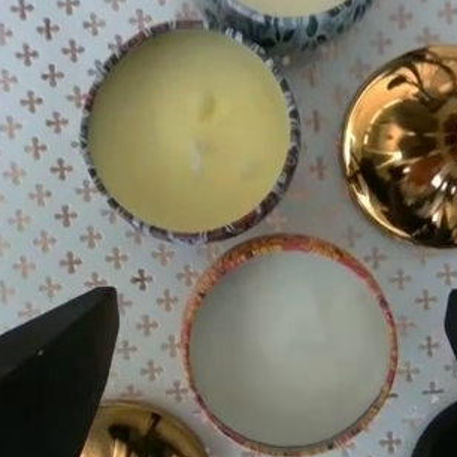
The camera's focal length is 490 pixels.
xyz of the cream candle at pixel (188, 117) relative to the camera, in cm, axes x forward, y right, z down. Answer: (13.4, -1.5, -3.0)
